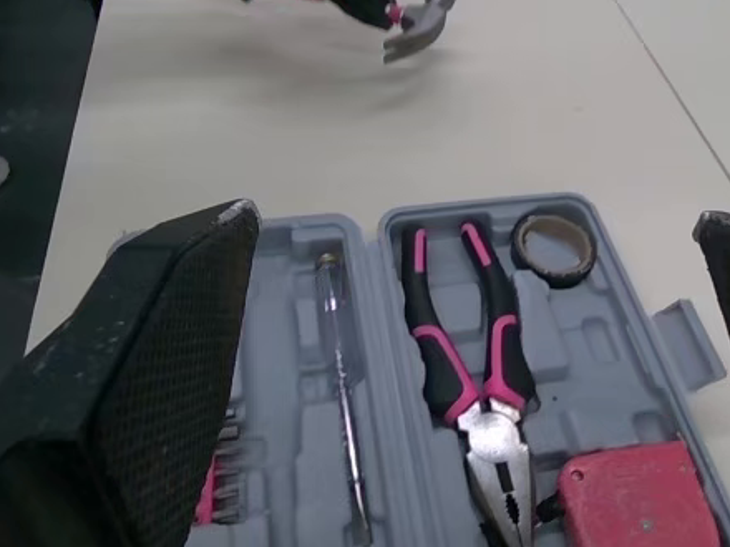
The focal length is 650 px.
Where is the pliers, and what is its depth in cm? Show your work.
Position in the image: (485, 416)
Opposite edges: (426, 403), (534, 381)
Size in the image = √((534 - 426)² + (403 - 381)²) = 110 px
Real size ≈ 4.8 cm
Depth = focal length · real size / size in the image = 650 · 4.8 / 110 = 28.4 cm
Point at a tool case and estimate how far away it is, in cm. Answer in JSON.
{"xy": [614, 367], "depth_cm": 30.1}
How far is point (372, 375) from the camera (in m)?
0.28
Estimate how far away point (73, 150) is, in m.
0.38
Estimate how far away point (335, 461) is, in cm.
25.6
